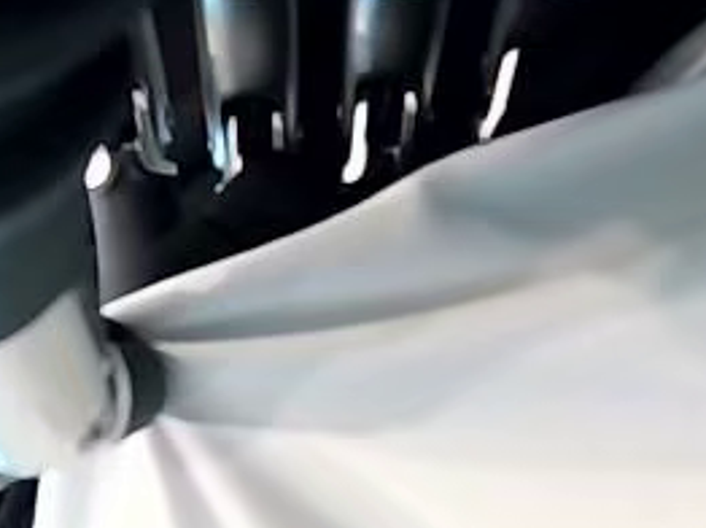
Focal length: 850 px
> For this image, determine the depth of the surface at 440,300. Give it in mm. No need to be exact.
about 130 mm
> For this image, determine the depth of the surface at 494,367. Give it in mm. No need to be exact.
about 133 mm
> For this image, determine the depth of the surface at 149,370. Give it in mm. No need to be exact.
about 126 mm
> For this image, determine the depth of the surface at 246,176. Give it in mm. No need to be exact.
about 137 mm
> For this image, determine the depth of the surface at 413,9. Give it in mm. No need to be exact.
about 113 mm
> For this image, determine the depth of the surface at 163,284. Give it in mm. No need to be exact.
about 125 mm
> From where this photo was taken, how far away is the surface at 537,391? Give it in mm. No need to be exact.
about 133 mm
